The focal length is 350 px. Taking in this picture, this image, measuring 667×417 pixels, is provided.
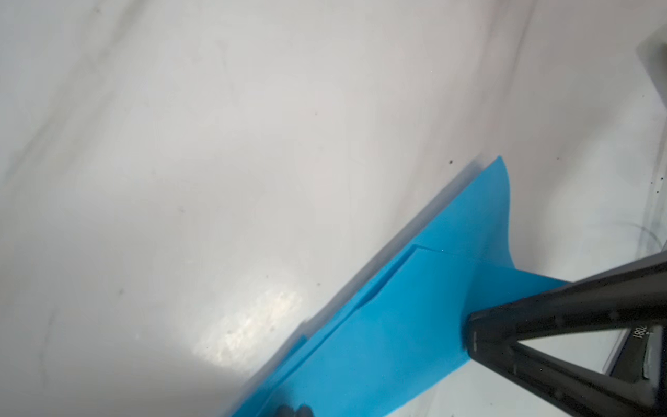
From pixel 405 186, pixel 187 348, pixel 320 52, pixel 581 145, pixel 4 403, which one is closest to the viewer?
pixel 4 403

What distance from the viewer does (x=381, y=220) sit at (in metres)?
0.117

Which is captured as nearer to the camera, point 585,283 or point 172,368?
point 172,368

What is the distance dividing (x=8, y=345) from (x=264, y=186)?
5.9 centimetres

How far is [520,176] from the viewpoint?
0.180m

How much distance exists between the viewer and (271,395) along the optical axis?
91 mm

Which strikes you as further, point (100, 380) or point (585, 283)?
point (585, 283)

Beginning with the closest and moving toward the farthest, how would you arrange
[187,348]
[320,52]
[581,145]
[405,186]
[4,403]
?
[4,403], [187,348], [320,52], [405,186], [581,145]

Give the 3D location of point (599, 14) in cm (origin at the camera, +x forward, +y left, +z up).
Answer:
(24.0, -15.9, 10.9)

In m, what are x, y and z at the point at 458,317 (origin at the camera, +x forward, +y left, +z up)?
(0.148, -0.050, -0.042)

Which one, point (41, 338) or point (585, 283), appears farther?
point (585, 283)

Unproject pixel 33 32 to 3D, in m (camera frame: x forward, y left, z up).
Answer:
(0.058, 0.053, 0.029)

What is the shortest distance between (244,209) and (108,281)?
0.033 m

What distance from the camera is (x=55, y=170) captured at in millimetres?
60

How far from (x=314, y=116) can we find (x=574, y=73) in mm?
189

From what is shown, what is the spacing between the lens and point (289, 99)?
93 millimetres

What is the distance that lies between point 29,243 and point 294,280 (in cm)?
6.0

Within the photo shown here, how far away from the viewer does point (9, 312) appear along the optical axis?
2.18 inches

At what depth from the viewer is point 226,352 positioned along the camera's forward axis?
0.273 ft

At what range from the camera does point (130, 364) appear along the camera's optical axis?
0.226ft

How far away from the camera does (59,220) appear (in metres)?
0.060

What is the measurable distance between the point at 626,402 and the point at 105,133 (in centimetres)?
18.1

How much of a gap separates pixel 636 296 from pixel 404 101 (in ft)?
0.303
